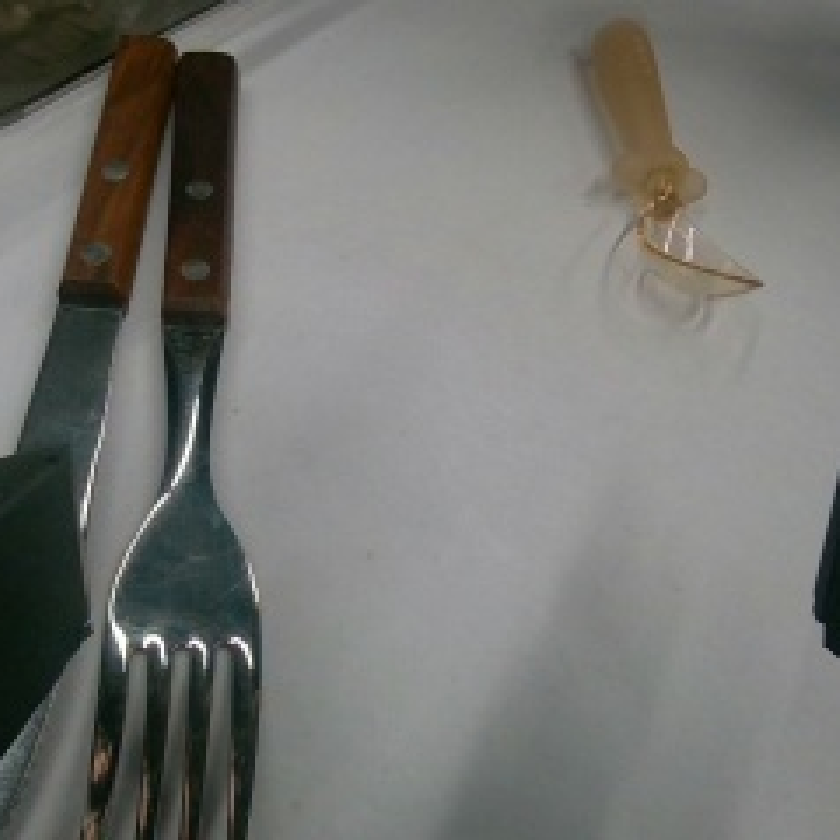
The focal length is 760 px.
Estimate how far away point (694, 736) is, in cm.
12.4
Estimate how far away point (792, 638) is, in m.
0.14
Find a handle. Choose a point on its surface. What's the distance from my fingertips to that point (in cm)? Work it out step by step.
Where the fingertips would meet: at (446, 470), depth ≈ 11.4 cm
Handle: at (141, 78), depth ≈ 19.3 cm
Ahead = object depth - fingertip depth = 19.3 - 11.4 = 7.9 cm
Right of the fingertips ≈ -7.1 cm
Down from the fingertips ≈ -9.5 cm
Total distance = √(ahead² + right² + down²) = √(7.9² + (-7.1)² + (-9.5)²) = 14.3 cm
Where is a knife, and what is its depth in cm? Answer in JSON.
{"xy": [68, 397], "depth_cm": 14.1}
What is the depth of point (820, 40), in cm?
29.3
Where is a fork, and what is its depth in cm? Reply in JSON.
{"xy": [183, 600], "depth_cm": 12.3}
